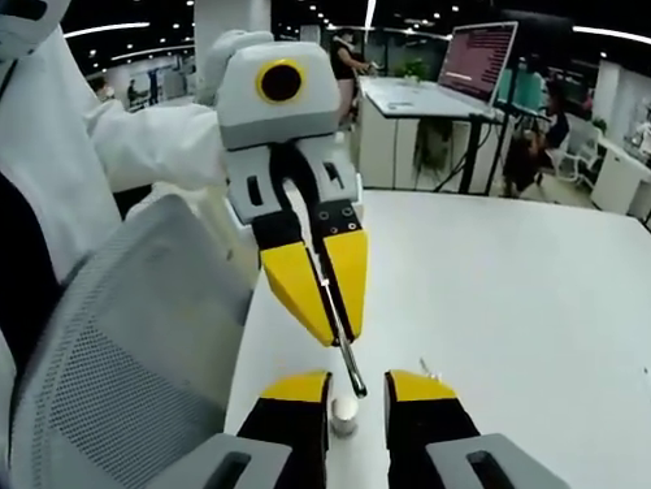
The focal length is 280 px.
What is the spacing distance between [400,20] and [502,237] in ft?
17.870

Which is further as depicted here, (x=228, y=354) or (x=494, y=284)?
(x=494, y=284)

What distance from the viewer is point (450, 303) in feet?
1.058

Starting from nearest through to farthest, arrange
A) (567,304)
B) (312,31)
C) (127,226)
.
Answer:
(127,226) → (567,304) → (312,31)

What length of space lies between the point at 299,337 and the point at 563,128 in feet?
8.208

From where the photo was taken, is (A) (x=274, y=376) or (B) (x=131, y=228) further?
(A) (x=274, y=376)

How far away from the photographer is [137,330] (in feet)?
0.697

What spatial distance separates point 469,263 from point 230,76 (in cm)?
39.3

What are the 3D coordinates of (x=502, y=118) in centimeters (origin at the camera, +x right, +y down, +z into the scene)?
(118.9, -87.4, 145.7)

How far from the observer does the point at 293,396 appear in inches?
3.35

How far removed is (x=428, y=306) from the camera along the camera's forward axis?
323 millimetres

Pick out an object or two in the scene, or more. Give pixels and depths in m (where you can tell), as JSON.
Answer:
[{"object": "thin dark cotter pin", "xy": [354, 371]}, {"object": "grey upright metal pin", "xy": [343, 414], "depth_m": 0.170}]

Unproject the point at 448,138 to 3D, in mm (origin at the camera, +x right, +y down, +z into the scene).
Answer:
(1075, -947, 2131)

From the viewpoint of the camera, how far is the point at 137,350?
0.206m

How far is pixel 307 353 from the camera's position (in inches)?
11.05

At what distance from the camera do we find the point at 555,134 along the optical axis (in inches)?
59.43

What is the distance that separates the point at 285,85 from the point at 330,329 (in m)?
0.127

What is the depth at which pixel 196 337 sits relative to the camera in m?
0.281
